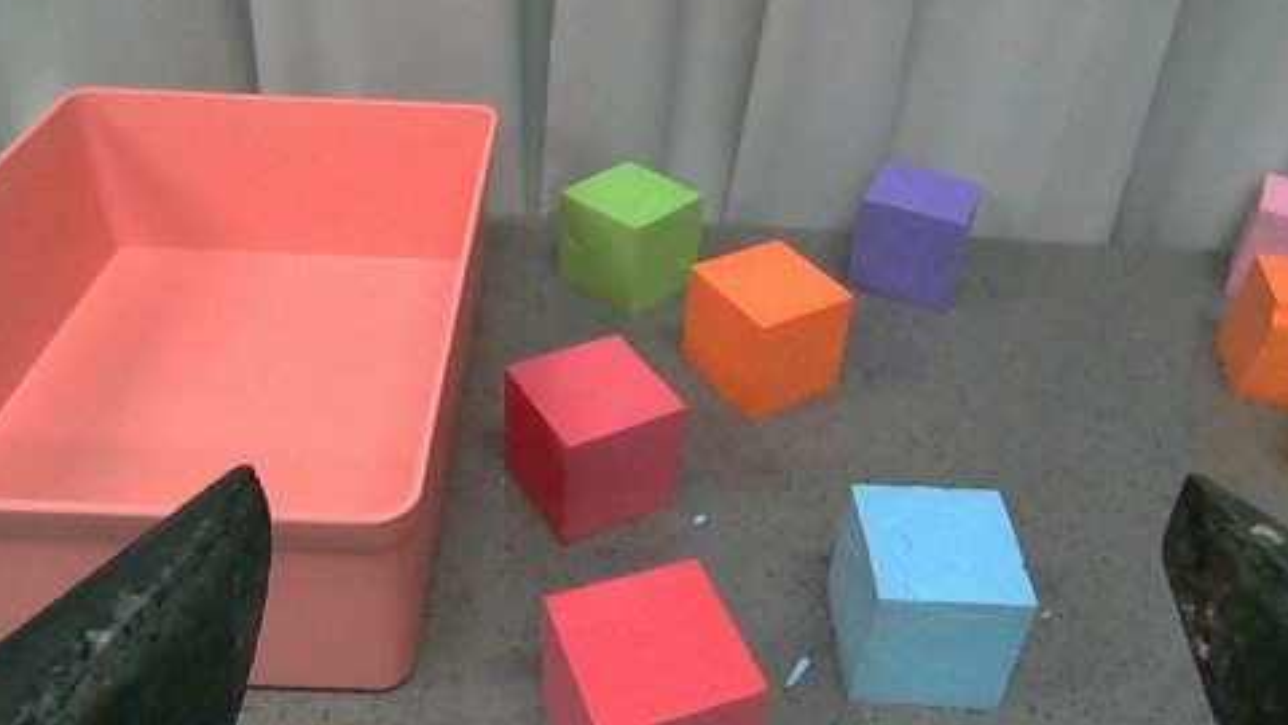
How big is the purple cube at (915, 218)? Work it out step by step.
Physical span ≈ 8.0 cm
Edge pixels: (895, 295), (929, 171)
Apparent span = √((929 − 895)² + (295 − 171)²) = 129 px
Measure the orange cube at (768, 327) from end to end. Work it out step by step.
Physical span ≈ 9.5 cm
Edge pixels: (768, 243), (768, 414)
Apparent span = 414 − 243 = 171 px
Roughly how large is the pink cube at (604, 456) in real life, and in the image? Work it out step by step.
Physical span ≈ 8.2 cm
Edge pixels: (563, 351), (629, 518)
Apparent span = √((629 − 563)² + (518 − 351)²) = 180 px
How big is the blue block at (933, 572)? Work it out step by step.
Physical span ≈ 8.3 cm
Edge pixels: (927, 703), (937, 489)
Apparent span = √((937 − 927)² + (703 − 489)²) = 214 px
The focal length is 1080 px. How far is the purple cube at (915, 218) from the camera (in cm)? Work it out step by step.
Distance = focal length × physical span ÷ apparent span = 1080 × 8.0 ÷ 129 = 67.0 cm
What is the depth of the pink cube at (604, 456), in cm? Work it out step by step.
Distance = focal length × physical span ÷ apparent span = 1080 × 8.2 ÷ 180 = 49.2 cm
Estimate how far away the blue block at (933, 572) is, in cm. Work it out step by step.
Distance = focal length × physical span ÷ apparent span = 1080 × 8.3 ÷ 214 = 41.9 cm
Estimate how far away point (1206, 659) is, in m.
0.09
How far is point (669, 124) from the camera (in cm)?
71.0
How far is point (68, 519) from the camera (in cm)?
34.7
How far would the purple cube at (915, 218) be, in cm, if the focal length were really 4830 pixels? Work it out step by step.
Distance = focal length × physical span ÷ apparent span = 4830 × 8.0 ÷ 129 = 299.5 cm
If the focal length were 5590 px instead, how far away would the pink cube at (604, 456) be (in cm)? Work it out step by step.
Distance = focal length × physical span ÷ apparent span = 5590 × 8.2 ÷ 180 = 254.7 cm
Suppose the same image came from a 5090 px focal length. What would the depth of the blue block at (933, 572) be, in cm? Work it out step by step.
Distance = focal length × physical span ÷ apparent span = 5090 × 8.3 ÷ 214 = 197.4 cm
